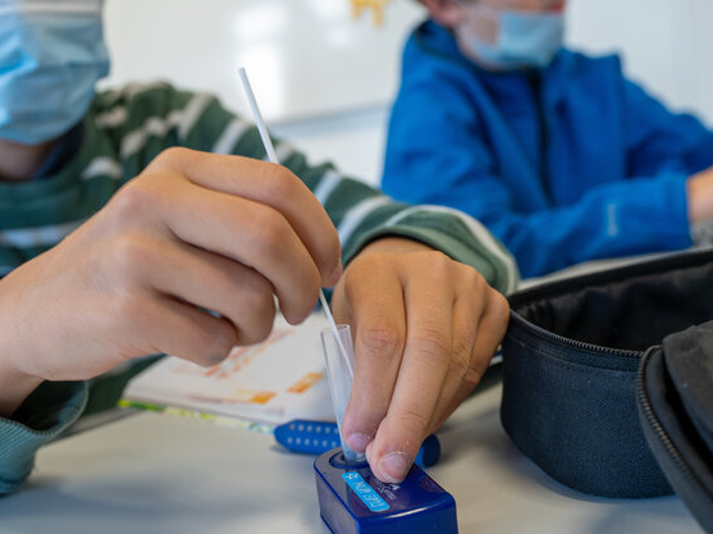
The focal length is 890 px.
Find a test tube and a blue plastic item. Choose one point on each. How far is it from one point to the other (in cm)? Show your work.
Test tube: pixel (339, 377), depth ~ 35.4 cm
Blue plastic item: pixel (330, 439), depth ~ 39.7 cm
Gap in the image plane ~ 3.4 cm
Depth gap = 39.7 - 35.4 = 4.3 cm
Distance = sqrt(gap in the image plane**2 + depth gap**2) = sqrt(3.4**2 + 4.3**2) = 5.5 cm
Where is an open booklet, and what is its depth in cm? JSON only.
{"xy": [243, 382], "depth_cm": 47.6}
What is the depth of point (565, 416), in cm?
33.6
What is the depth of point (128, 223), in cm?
31.6
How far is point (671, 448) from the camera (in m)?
0.271
